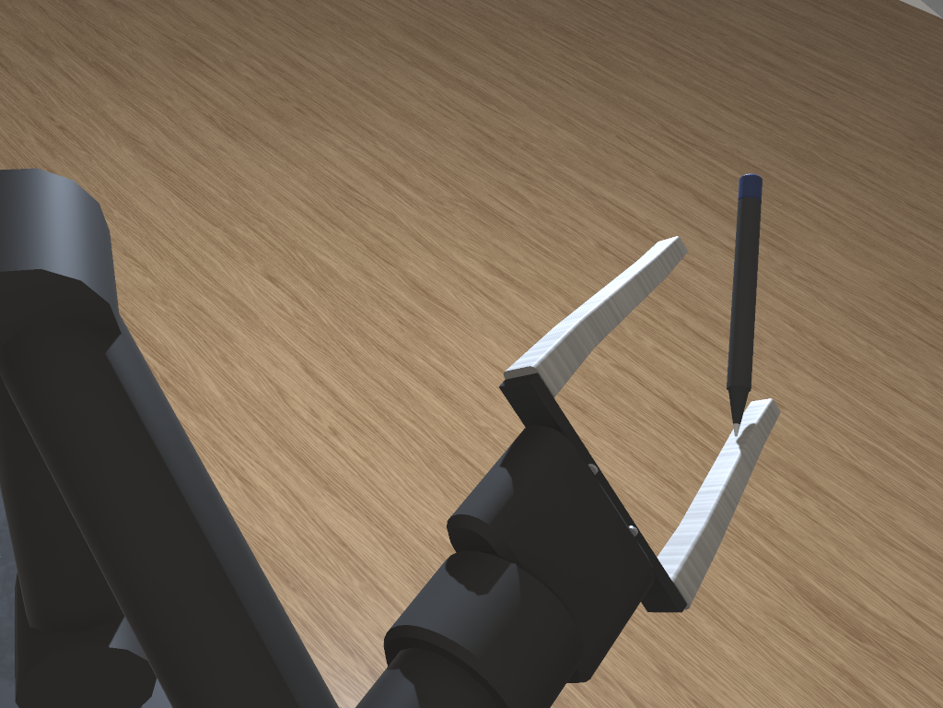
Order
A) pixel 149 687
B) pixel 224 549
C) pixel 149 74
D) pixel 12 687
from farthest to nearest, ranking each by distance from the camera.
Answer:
pixel 149 74, pixel 12 687, pixel 149 687, pixel 224 549

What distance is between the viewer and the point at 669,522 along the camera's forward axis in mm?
2194

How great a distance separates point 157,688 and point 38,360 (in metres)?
0.388

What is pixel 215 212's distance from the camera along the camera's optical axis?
281.6cm

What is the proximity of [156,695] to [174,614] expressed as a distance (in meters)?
0.381

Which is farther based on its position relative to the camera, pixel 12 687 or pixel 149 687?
pixel 12 687

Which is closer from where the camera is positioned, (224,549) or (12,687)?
(224,549)

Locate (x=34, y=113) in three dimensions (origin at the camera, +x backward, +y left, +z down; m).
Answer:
(-3.073, 1.126, -0.618)

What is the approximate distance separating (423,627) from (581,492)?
0.302ft

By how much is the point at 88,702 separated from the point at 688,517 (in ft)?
0.978

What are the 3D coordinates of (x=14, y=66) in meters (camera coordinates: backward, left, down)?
(-3.258, 1.250, -0.784)

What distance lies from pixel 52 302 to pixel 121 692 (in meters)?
0.234

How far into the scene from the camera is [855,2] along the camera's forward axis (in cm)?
445.6

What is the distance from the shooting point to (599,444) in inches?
92.05

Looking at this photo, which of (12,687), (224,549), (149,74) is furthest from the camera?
(149,74)

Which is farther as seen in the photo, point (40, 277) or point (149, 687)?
point (149, 687)

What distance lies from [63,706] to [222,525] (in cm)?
21.0

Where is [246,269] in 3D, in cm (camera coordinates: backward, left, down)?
(-265.2, 50.1, -18.7)

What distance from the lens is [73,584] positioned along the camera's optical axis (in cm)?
53.3

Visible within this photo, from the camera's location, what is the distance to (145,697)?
22.85 inches

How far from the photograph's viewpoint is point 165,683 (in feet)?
1.326

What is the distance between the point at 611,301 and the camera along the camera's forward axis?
20.59 inches

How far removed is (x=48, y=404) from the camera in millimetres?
423
